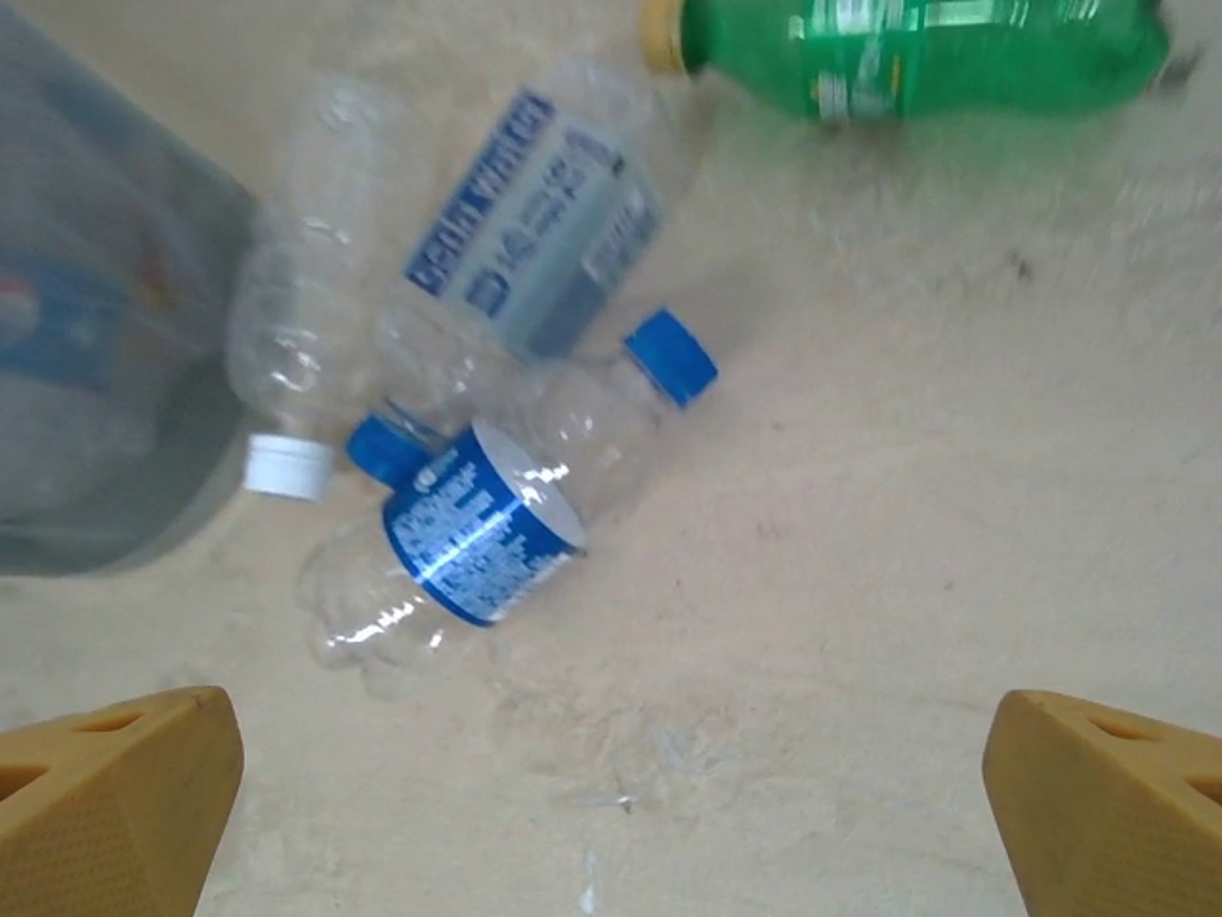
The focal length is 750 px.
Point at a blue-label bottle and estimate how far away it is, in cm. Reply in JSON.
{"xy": [478, 524], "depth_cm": 22.5}
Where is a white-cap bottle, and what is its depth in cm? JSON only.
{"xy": [287, 363], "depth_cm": 27.8}
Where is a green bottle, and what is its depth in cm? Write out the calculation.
Pixel: (919, 39)
Edges: (650, 61), (1165, 61)
Apparent size = 1165 - 650 = 515 px
Actual size: about 15.6 cm
Distance = focal length * actual size / apparent size = 750 * 15.6 / 515 = 22.7 cm
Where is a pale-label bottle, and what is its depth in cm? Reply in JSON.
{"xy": [554, 230], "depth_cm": 24.4}
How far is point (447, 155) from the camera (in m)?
0.335
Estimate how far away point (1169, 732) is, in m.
0.078
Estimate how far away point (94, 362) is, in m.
0.255
